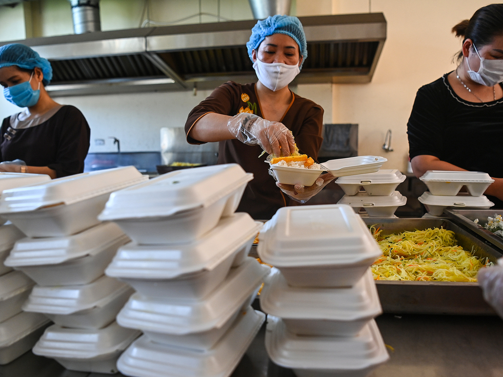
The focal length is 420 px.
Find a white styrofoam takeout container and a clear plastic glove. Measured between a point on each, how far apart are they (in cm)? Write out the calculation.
White styrofoam takeout container: pixel (178, 204), depth: about 54.6 cm
Clear plastic glove: pixel (261, 133), depth: about 112.5 cm
Gap across the image: about 23.2 cm
Depth gap = 112.5 - 54.6 = 57.9 cm
Total distance = sqrt(gap across the image^2 + depth gap^2) = sqrt(23.2^2 + 57.9^2) = 62.4 cm
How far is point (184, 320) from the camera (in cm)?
57.2
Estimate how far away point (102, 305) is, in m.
0.655
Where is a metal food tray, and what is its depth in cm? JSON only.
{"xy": [432, 289], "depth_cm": 75.1}
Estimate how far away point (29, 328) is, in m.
0.729
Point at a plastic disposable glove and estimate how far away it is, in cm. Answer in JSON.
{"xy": [305, 190], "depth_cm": 120.0}
